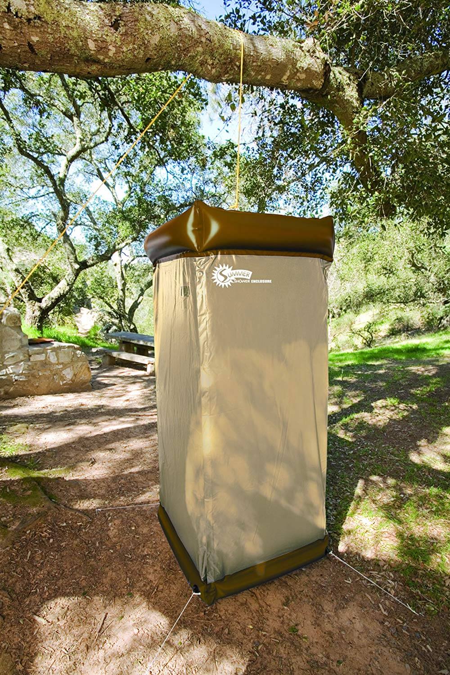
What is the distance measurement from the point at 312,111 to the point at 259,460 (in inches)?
198

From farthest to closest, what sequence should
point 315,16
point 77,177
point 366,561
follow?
1. point 77,177
2. point 315,16
3. point 366,561

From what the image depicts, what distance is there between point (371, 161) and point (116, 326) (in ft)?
50.7

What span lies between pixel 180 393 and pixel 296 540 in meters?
1.19

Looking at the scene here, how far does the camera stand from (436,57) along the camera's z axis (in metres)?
3.88

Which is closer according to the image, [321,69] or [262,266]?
[262,266]

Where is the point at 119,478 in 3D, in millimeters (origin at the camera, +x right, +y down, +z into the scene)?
(-1002, 1329, 3348)

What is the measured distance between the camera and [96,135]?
1195 cm

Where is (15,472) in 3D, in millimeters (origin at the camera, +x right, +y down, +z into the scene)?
(-1829, 1178, 3086)

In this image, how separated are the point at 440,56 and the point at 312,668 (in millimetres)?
5500

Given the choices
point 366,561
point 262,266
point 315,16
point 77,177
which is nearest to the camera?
point 262,266

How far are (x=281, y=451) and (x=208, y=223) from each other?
132 cm

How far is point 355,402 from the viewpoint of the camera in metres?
5.35

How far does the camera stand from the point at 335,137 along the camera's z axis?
5.13m

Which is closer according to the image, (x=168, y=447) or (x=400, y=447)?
(x=168, y=447)

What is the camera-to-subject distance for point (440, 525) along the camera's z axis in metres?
2.66

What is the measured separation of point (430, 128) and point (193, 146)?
15.2ft

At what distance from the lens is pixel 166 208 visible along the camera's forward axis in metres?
11.4

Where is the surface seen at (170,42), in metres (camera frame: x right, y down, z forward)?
(-0.41, -2.21, 2.65)

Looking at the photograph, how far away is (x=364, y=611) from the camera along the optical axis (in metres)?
2.00

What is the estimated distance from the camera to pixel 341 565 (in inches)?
91.4

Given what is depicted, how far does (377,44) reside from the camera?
13.5 feet

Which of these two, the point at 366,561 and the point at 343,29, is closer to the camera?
the point at 366,561
